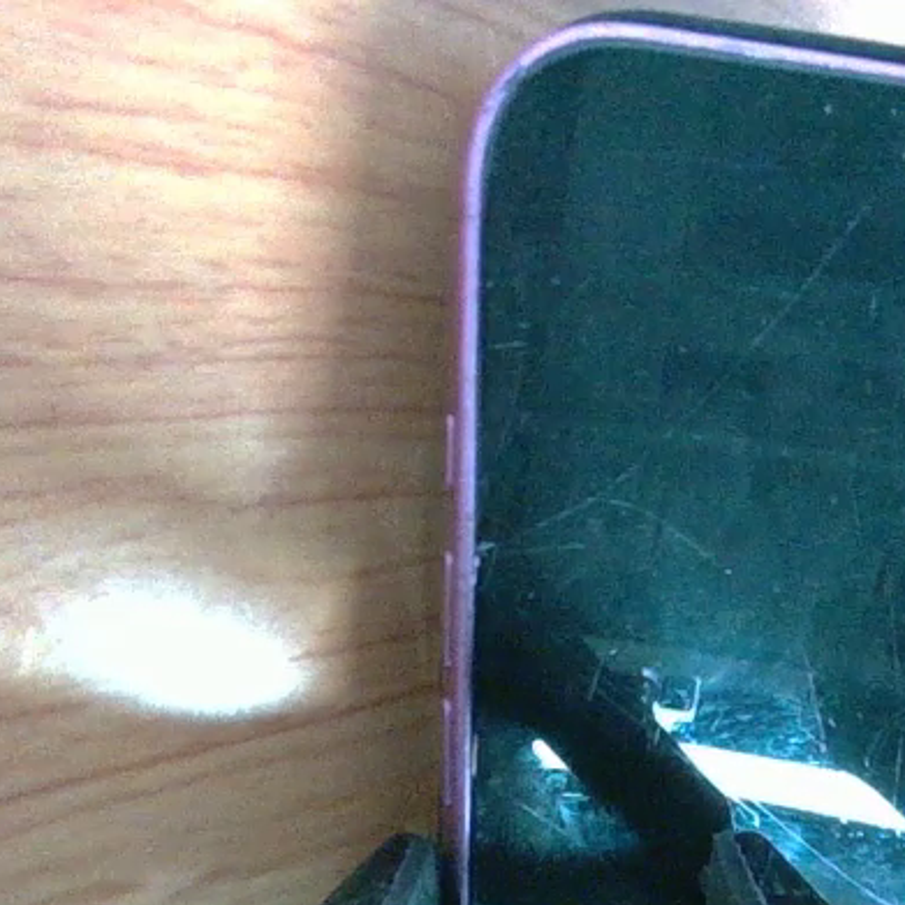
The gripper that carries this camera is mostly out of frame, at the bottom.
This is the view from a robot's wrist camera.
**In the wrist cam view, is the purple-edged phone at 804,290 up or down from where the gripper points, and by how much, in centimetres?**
Up 5.9 centimeters

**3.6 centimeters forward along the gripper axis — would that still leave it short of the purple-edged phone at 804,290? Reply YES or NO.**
NO

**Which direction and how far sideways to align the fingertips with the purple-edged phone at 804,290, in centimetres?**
Right 2.1 centimeters

